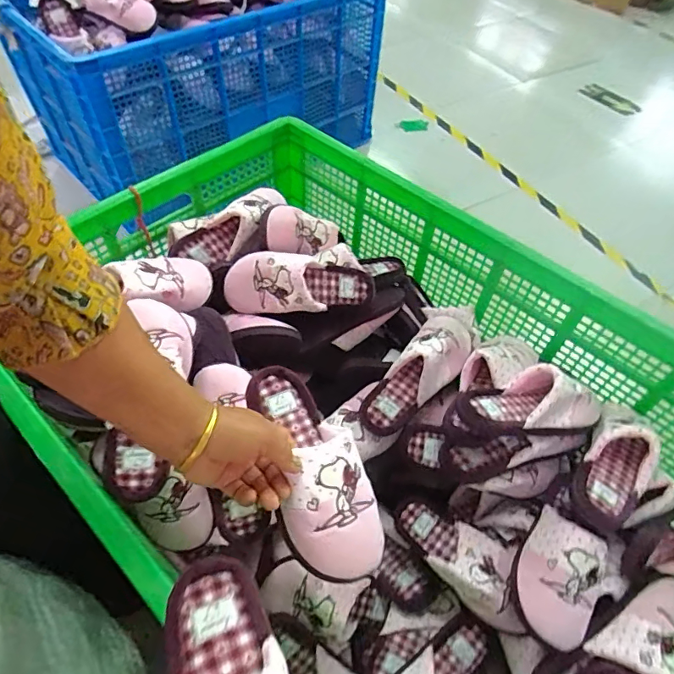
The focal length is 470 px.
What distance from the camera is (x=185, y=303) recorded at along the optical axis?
712 millimetres

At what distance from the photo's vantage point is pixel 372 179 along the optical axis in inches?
33.25

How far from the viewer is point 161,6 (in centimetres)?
117.4

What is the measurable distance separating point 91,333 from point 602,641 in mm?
669

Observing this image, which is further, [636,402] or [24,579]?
[636,402]

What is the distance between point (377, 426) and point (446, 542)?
0.203 meters

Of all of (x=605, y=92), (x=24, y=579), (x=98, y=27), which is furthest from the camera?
(x=605, y=92)

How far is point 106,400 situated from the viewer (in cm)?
36.6

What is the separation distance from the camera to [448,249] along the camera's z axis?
2.721 ft

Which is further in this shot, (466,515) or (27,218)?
(466,515)

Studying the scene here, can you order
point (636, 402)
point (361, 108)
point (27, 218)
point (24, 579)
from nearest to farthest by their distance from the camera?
1. point (27, 218)
2. point (24, 579)
3. point (636, 402)
4. point (361, 108)

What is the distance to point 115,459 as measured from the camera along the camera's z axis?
554mm

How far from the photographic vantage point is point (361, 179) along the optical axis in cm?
86.9

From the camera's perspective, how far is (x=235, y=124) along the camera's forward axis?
1.340 meters

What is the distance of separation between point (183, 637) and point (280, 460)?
0.506 feet

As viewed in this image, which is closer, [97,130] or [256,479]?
[256,479]

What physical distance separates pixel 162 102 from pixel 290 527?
3.664ft

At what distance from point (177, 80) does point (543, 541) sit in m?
1.257

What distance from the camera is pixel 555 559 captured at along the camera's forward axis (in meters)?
0.590

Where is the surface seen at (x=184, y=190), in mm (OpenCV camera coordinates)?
(-269, -259, 843)

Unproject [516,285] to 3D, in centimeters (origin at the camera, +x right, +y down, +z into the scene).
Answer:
(29.5, -8.3, 76.8)

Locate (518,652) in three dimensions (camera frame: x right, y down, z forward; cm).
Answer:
(24.4, 42.4, 62.4)

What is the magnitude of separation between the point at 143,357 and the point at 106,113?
38.94 inches
